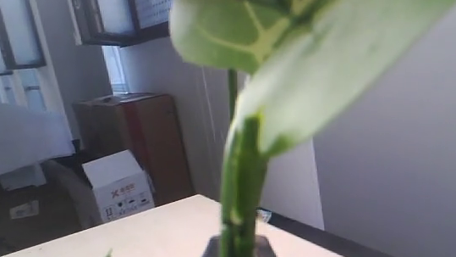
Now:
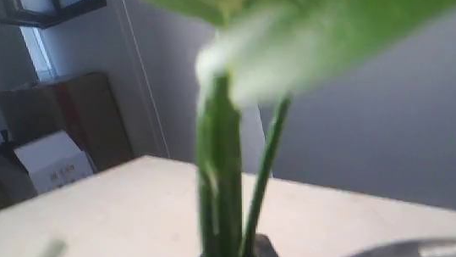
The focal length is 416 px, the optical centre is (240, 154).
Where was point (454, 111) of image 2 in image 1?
out of view
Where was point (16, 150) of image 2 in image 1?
[84, 165]
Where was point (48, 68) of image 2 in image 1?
[122, 83]
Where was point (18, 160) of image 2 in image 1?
[84, 175]
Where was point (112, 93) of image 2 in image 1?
[176, 115]
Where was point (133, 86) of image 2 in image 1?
[196, 111]
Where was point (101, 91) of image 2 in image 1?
[166, 112]
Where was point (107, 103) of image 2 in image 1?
[171, 124]
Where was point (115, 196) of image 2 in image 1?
[163, 240]
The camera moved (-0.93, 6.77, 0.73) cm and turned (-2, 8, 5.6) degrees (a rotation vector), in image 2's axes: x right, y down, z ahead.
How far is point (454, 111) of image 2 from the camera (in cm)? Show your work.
Same point in image 1: out of view, so can't triangulate
Depth by eye ≈ 75.3 cm
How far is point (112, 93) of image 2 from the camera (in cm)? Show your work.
Same point in image 1: (176, 115)
Lens distortion: small
Without the rotation = (176, 115) rotated by (2, -8, -5.6) degrees = (110, 108)
Parallax in y = 108 - 93 = 15 px
Pixels from centre = 108 - 154 = -46 px
Depth = (focal length × move down - pixels from centre × move ahead) / parallax = (416 × 6.77 - (-46) × 0.73) / 15 = (2816.32 - (-33.58)) / 15 = 2849.9 / 15 = 190.0 cm
